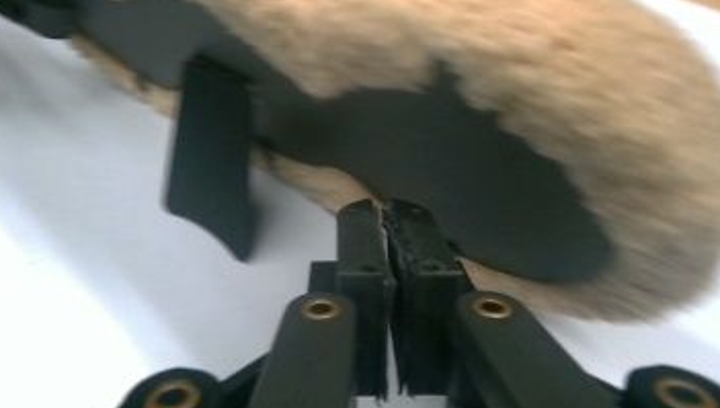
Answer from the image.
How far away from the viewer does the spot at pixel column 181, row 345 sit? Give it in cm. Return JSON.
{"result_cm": 15.9}
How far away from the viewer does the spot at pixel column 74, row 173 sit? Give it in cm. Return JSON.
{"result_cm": 20.7}
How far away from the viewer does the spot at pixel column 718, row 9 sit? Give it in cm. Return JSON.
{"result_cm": 35.9}
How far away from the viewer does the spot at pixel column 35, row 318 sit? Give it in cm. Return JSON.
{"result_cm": 16.1}
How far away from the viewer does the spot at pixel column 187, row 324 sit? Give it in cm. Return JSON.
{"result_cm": 16.4}
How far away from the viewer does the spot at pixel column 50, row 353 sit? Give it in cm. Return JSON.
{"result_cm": 15.4}
